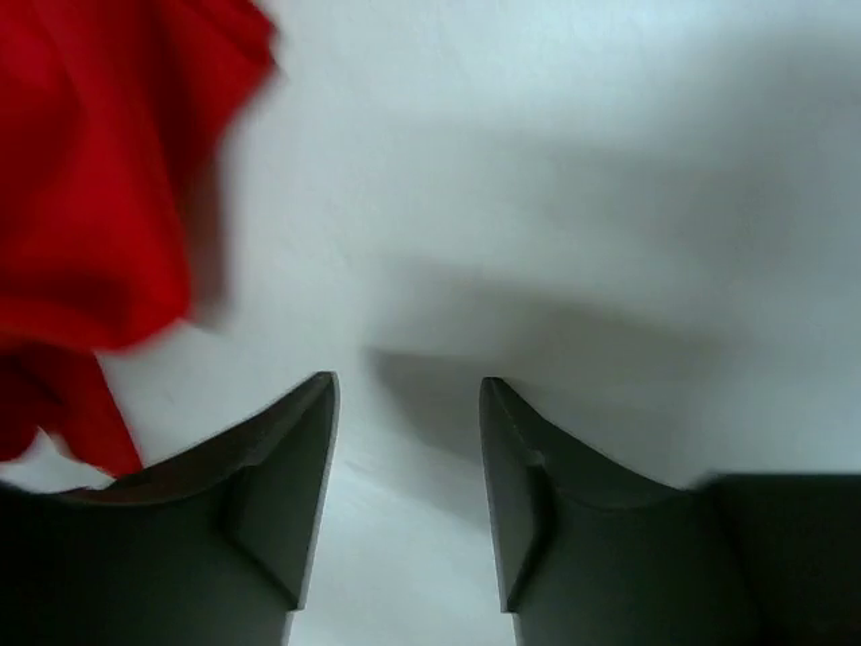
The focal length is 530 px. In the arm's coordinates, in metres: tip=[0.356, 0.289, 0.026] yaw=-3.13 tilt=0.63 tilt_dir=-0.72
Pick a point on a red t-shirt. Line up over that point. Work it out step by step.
Red t-shirt: pixel (94, 229)
Where the gripper would land: (429, 370)
Error right in the picture ~ -0.122 m
Error up in the picture ~ 0.030 m
Picture right, in the arm's axes = (cos(yaw), sin(yaw)) = (cos(-3.13), sin(-3.13)) = (-1.000, -0.012)
Picture up, in the arm's axes = (-sin(yaw), cos(yaw)) = (0.012, -1.000)
Move = error right * picture right + error up * picture up = -0.122 * (-1.000, -0.012) + 0.030 * (0.012, -1.000) = (0.122, -0.029) m
New position = tip + move = (0.356, 0.289) + (0.122, -0.029) = (0.478, 0.260) m
Distance to move = sqrt(0.122**2 + (-0.029)**2) = 0.125 m
Lined up before moving (within 0.02 m)? 0.125 >= 0.02, so no
